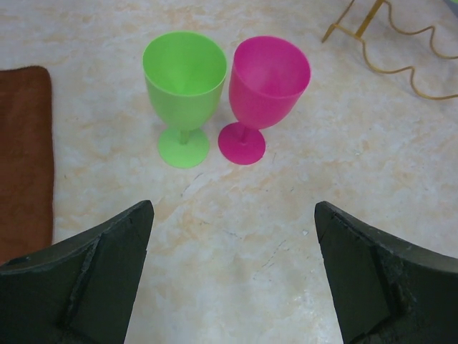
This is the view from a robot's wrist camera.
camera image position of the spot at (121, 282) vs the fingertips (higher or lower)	lower
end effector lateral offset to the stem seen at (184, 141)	7.2 cm to the left
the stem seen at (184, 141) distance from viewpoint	40.5 cm
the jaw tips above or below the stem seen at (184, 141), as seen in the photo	below
